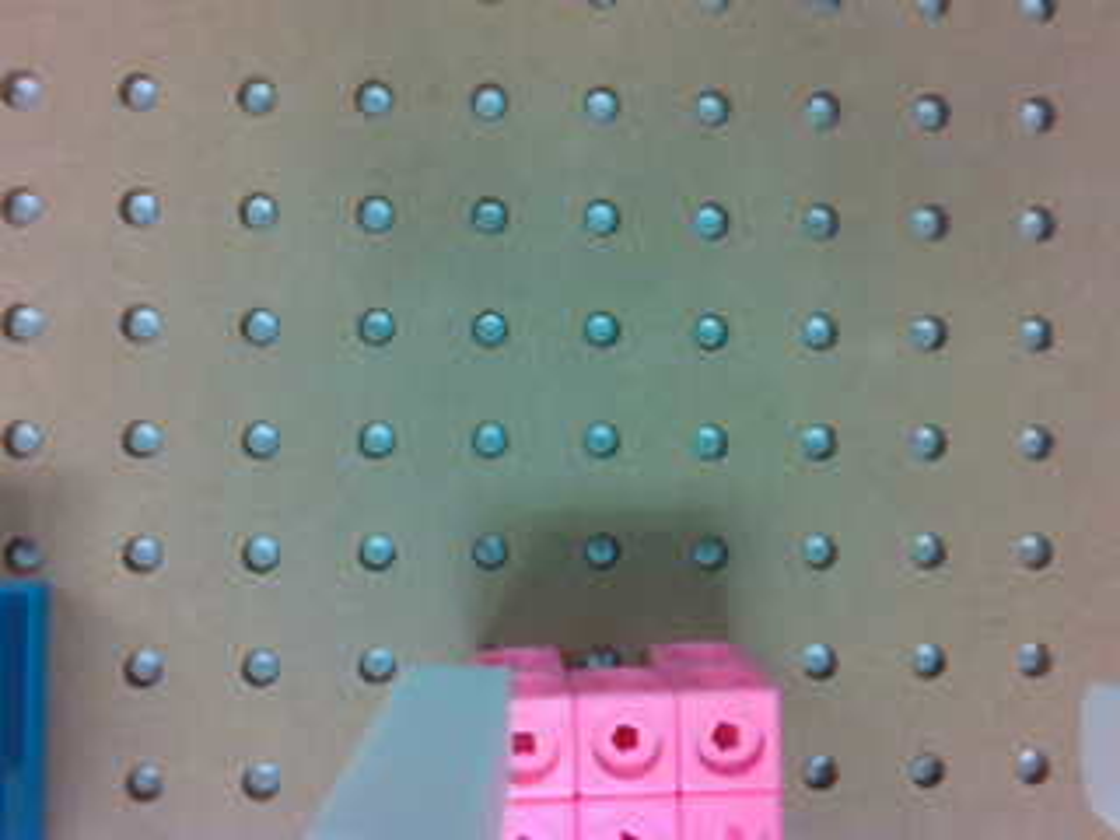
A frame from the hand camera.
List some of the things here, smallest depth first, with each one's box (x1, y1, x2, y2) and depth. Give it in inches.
1. pink plastic block: [648, 640, 780, 794], 8.2 in
2. pink plastic block: [472, 648, 574, 802], 8.3 in
3. pink plastic block: [570, 668, 679, 798], 8.3 in
4. blue plastic block: [0, 581, 49, 840], 8.9 in

